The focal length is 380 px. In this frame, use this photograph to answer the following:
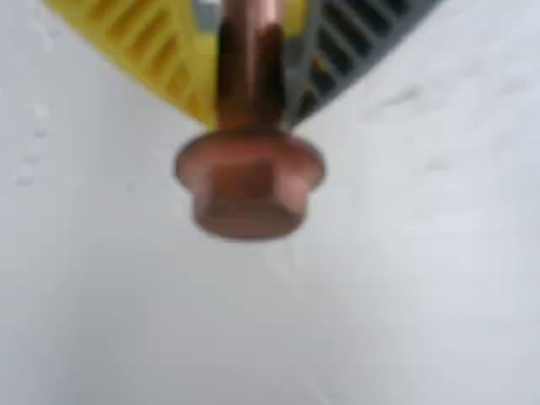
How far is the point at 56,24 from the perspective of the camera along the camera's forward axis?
15.8 centimetres

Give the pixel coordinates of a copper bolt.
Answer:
(250, 181)

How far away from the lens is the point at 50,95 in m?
0.161

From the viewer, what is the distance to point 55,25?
0.158 m

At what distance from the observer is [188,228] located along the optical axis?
17.0 cm
